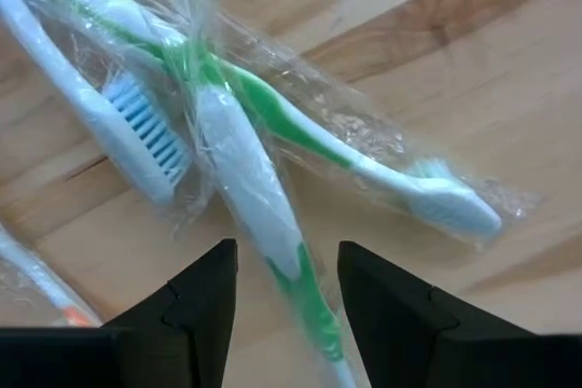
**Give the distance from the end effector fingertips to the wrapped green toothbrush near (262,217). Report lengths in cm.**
2.5 cm.

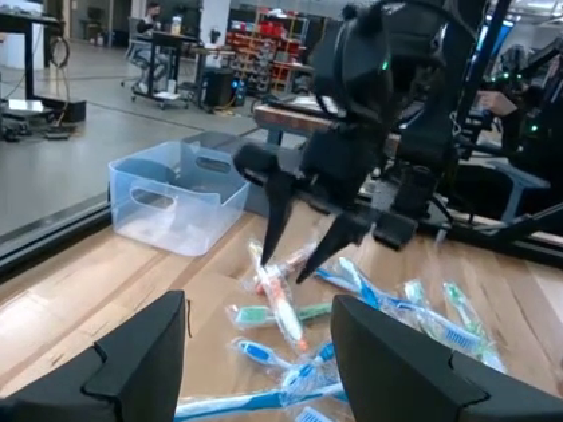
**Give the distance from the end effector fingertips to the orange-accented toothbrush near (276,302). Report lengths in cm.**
32.7 cm.

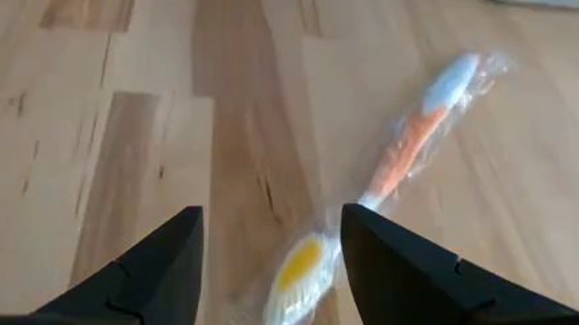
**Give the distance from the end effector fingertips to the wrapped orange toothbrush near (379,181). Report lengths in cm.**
8.1 cm.

